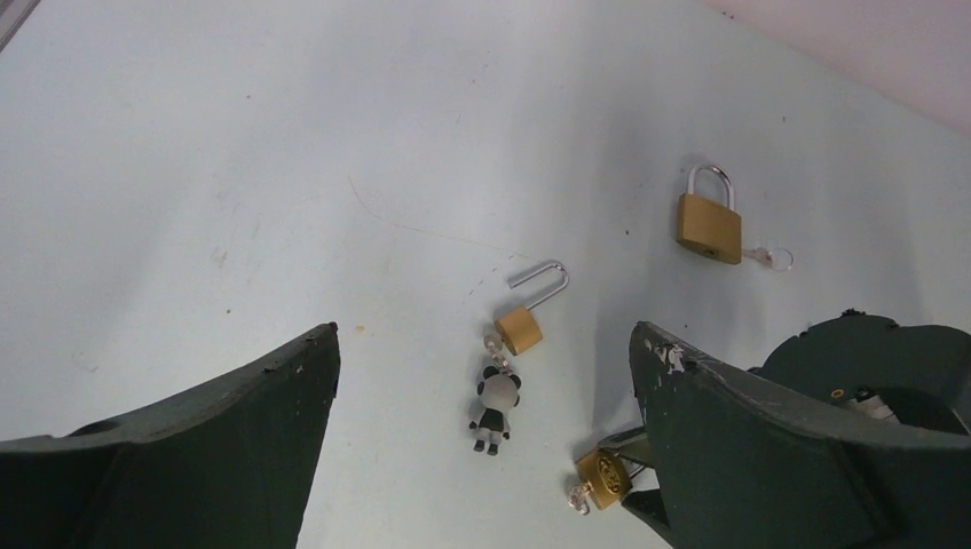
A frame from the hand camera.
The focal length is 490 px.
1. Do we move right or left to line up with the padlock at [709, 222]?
The padlock at [709, 222]? right.
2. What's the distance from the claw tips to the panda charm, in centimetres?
I'd put it at 20.2 centimetres.
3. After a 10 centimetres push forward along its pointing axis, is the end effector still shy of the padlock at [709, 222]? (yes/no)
yes
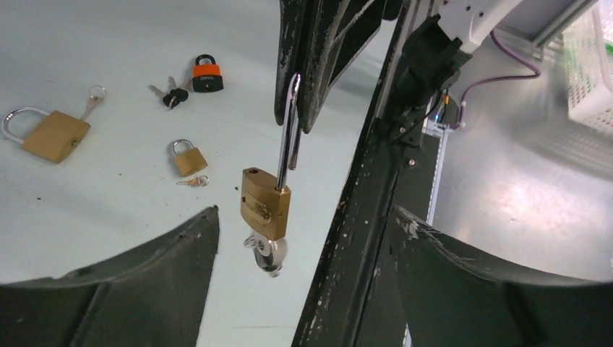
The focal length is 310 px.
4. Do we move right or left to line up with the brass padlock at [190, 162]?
The brass padlock at [190, 162]? left.
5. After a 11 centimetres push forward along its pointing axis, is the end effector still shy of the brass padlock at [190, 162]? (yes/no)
yes
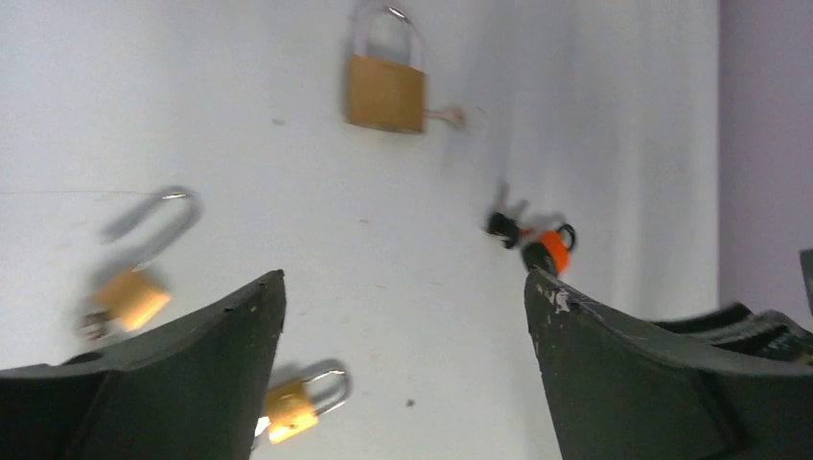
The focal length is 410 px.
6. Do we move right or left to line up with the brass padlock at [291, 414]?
The brass padlock at [291, 414]? left.
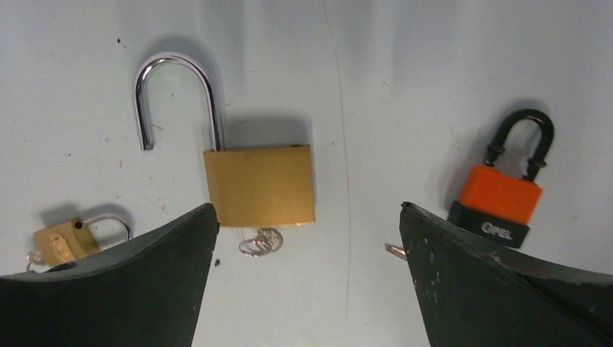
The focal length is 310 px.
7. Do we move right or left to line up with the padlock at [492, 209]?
The padlock at [492, 209]? right.
